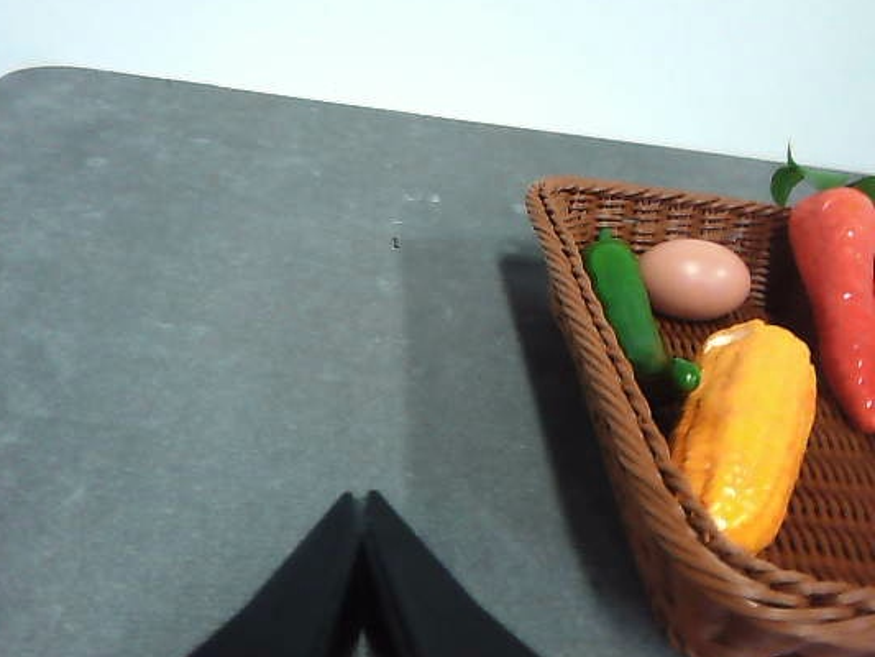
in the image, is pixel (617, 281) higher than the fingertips yes
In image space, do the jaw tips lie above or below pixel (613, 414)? below
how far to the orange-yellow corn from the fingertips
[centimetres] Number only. 19.8
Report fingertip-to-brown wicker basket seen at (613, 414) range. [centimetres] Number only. 16.0
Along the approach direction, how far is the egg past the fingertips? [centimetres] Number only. 28.8
